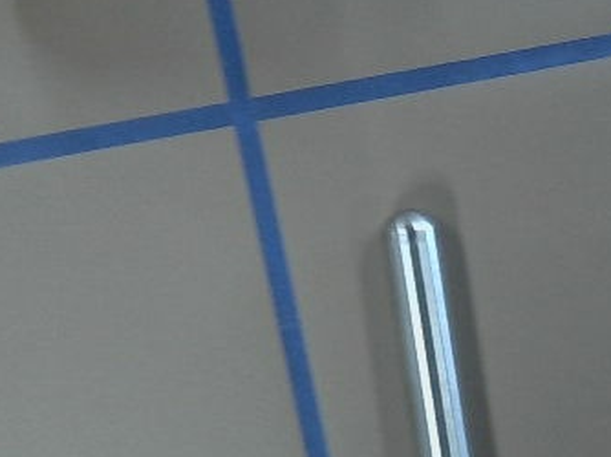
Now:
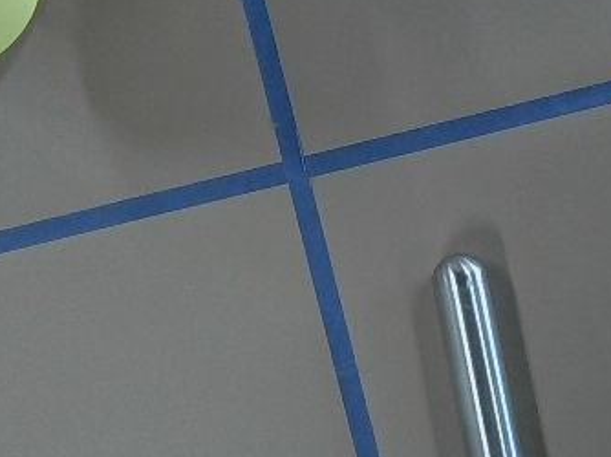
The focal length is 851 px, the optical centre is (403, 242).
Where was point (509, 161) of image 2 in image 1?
[466, 115]
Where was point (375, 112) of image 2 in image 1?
[330, 55]
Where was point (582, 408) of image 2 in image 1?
[527, 371]
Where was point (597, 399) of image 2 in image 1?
[542, 363]
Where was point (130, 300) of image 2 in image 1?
[59, 242]
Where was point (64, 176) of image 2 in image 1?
out of view
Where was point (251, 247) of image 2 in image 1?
[192, 191]
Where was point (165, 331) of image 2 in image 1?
[96, 276]
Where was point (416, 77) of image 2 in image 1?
[374, 21]
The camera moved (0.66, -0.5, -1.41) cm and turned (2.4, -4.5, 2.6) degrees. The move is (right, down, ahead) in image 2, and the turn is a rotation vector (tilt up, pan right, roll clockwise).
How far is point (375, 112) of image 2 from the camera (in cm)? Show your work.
In image 1: (330, 55)
Lens distortion: small
Corrected for the turn = (330, 55) rotated by (-2.4, 4.5, -2.6) degrees = (390, 95)
Disparity in y = 95 - 112 = -17 px
Pixels from centre = 95 - 242 = -147 px
Depth = (focal length × move down - pixels from centre × move ahead) / disparity = (851 × (-0.5) - (-147) × (-1.41)) / (-17) = (-425.5 - 207.27) / (-17) = -632.77 / (-17) = 37.2 cm
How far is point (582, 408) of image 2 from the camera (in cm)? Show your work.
In image 1: (527, 371)
Lens distortion: small
Corrected for the turn = (527, 371) rotated by (-2.4, 4.5, -2.6) degrees = (604, 403)
Disparity in x = 604 - 582 = 22 px
Pixels from centre = 604 - 403 = 201 px
Depth = (focal length × move right - pixels from centre × move ahead) / disparity = (851 × 0.66 - 201 × (-1.41)) / 22 = (561.66 - (-283.41)) / 22 = 845.07 / 22 = 38.4 cm
